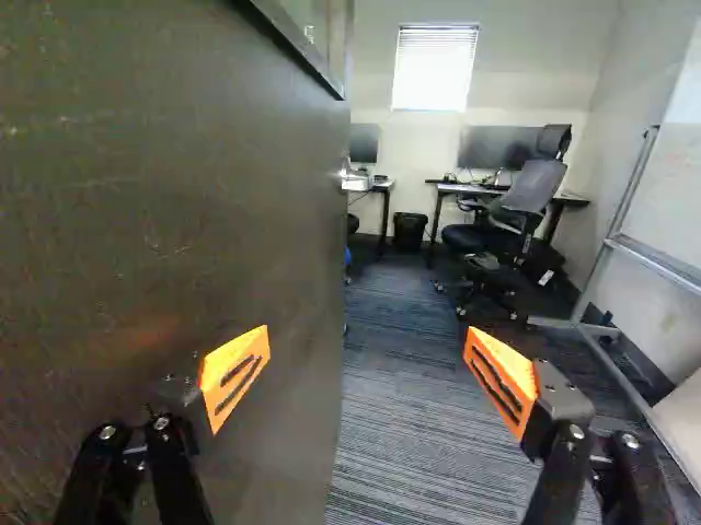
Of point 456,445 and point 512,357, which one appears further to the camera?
point 456,445

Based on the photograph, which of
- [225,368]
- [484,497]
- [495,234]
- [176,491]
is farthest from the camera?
[495,234]

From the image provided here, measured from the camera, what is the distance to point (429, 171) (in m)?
2.789

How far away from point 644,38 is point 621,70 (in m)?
0.243

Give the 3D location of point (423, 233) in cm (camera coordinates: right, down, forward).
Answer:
(70.1, -44.4, 291.2)

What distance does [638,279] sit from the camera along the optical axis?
1.561 meters

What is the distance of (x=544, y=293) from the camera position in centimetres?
222.4

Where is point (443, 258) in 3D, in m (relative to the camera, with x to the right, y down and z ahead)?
(0.895, -0.158, 2.826)

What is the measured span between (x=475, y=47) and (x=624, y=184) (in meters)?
1.707

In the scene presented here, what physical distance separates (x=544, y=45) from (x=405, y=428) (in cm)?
317.3

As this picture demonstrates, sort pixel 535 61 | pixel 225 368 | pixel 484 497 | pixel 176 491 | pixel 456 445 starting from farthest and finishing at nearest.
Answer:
pixel 535 61 → pixel 456 445 → pixel 484 497 → pixel 225 368 → pixel 176 491

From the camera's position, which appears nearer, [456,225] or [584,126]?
[456,225]

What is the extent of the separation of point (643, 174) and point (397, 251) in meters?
2.013

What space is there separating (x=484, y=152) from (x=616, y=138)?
3.172 feet

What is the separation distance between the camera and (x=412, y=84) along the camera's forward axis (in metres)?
2.517

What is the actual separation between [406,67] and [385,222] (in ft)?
4.913

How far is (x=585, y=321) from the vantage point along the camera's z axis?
1.851 meters

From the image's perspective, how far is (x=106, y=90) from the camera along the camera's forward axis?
0.125 metres

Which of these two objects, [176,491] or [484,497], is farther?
[484,497]

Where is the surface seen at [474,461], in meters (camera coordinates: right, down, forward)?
(0.443, 0.729, 0.997)

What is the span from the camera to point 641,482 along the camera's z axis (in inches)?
3.18

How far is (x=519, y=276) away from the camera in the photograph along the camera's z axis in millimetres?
2528

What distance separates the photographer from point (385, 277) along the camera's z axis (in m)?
2.374
